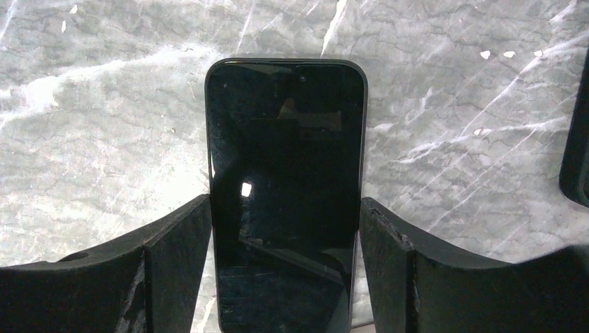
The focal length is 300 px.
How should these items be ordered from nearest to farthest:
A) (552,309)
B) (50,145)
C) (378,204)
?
(552,309) < (378,204) < (50,145)

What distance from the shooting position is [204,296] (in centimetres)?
16.7

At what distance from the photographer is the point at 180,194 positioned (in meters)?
0.154

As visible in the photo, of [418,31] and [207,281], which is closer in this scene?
[418,31]

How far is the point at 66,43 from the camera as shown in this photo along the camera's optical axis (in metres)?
0.138

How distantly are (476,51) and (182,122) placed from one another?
14.1 cm

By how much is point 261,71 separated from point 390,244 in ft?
0.276

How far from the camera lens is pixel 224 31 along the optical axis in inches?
5.35

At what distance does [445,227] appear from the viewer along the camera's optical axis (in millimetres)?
156

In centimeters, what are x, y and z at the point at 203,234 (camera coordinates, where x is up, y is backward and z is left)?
(-2.9, -13.2, 4.0)

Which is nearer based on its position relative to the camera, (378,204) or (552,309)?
(552,309)

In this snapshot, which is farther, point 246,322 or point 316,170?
point 246,322

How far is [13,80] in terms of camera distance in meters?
0.142

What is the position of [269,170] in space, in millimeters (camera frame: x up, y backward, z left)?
(-2, -139, 11)

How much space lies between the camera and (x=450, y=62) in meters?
0.137

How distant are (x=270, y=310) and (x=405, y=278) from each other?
3.91 inches

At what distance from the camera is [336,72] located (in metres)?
0.126

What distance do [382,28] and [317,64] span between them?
0.037 meters

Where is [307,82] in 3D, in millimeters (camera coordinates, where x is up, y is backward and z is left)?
(35, -128, -5)

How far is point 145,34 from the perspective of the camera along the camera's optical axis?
0.137m

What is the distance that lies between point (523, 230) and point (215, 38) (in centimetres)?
18.1

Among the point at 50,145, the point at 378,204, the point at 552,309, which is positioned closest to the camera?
the point at 552,309
